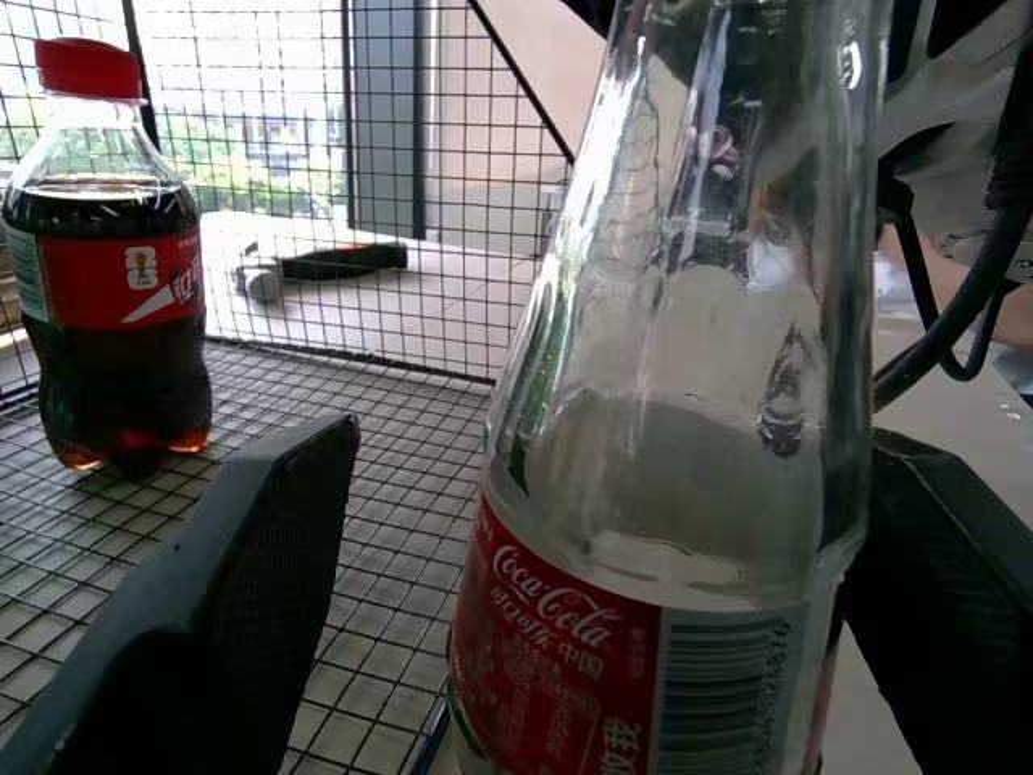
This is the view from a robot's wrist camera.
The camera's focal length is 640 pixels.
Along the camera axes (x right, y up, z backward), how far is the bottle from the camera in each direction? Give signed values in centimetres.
(-14.5, 5.7, -22.0)

